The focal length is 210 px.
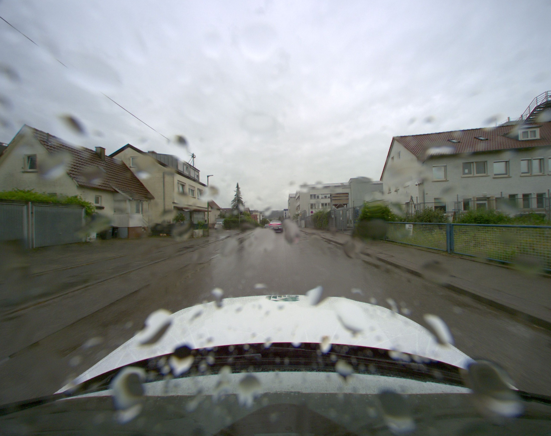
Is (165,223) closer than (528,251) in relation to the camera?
No

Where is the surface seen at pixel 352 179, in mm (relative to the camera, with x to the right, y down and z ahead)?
(24457, -12157, 69276)

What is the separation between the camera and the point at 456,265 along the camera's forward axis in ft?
18.8

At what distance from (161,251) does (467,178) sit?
25.7 meters

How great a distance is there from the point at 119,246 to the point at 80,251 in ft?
7.53

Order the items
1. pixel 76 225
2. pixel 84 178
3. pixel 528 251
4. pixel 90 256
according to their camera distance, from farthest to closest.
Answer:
pixel 84 178
pixel 76 225
pixel 90 256
pixel 528 251

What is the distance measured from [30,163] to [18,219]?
6.46 metres

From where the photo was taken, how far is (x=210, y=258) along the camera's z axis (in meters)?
8.69

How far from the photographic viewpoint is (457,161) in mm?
19331

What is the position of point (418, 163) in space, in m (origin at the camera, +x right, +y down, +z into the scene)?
(13.52, -5.10, 19.98)

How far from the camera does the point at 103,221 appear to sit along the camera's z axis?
50.6 feet

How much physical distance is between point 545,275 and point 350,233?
1131 cm

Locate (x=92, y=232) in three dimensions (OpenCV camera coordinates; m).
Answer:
(-12.40, 1.04, 13.65)

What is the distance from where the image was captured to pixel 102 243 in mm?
12996

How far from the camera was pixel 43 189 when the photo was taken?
1332cm

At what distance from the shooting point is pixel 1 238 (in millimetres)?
9229

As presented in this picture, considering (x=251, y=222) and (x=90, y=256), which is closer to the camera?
(x=90, y=256)

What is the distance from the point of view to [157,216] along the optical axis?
69.5 feet

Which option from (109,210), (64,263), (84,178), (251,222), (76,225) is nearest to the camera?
(64,263)

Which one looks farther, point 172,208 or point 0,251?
point 172,208

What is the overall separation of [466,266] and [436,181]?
17.8 meters

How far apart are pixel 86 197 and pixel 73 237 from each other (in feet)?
10.1

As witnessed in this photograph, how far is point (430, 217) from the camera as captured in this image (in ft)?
42.5
